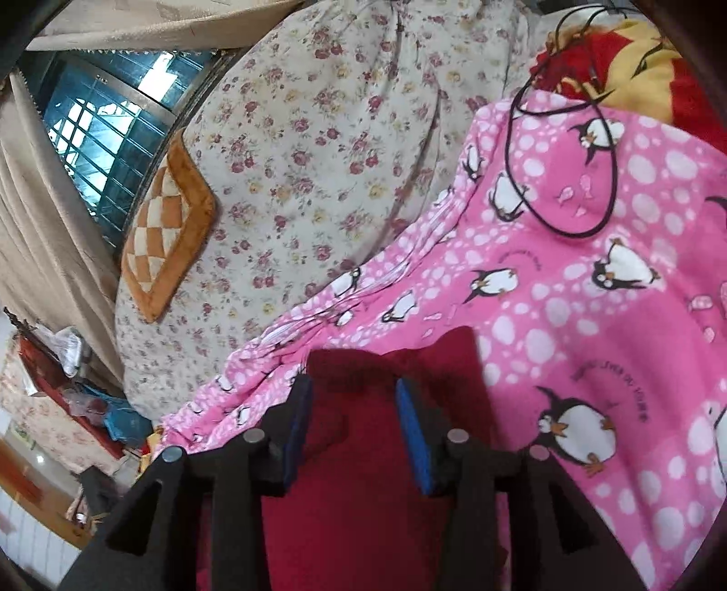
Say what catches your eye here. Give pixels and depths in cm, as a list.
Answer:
- orange checked cushion [168, 227]: 48.1 cm
- floral quilt [318, 136]: 38.6 cm
- pink penguin blanket [590, 295]: 12.2 cm

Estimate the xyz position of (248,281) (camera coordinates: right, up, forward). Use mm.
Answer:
(-189, 54, 488)

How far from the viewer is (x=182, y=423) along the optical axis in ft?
2.053

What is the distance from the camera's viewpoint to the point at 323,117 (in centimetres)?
37.3

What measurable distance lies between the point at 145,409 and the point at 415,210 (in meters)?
1.089

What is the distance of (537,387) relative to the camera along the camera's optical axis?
12.0cm

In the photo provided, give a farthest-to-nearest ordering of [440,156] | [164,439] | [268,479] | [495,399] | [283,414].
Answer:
[164,439]
[440,156]
[495,399]
[283,414]
[268,479]

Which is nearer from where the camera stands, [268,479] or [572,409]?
[268,479]

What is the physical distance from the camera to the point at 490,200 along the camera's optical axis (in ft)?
0.812

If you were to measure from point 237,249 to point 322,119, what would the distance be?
284 mm

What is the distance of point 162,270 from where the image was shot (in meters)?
0.523

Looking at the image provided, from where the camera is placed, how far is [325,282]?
0.397 meters

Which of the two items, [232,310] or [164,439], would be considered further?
[164,439]

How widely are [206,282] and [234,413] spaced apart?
276 millimetres

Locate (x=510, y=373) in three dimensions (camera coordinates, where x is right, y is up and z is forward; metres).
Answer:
(0.090, -0.035, 0.137)

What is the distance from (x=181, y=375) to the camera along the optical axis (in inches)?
25.22

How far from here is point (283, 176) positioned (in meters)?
0.413

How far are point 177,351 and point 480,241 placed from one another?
0.714 metres
